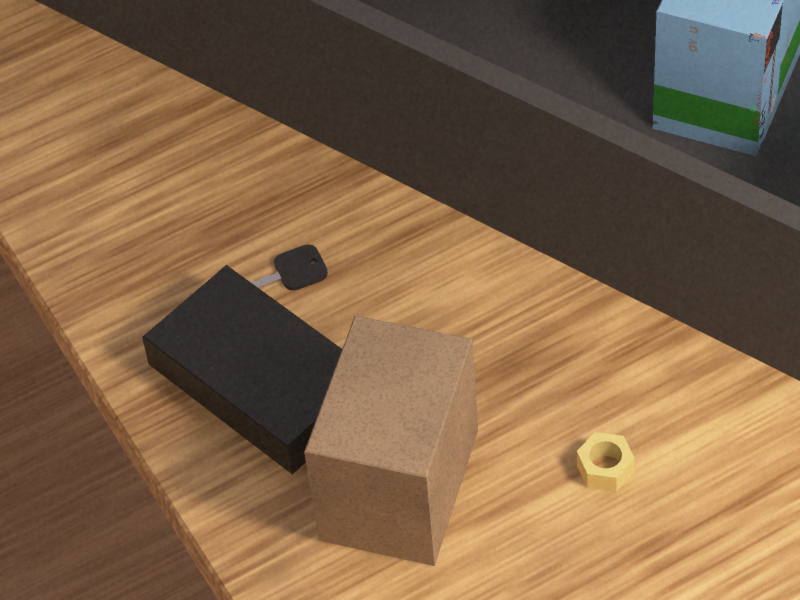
The true width of the nut at x=610, y=449 is 3 cm.
Taking depth into account, the box at x=393, y=440 and the nut at x=610, y=449 are 14 cm apart.
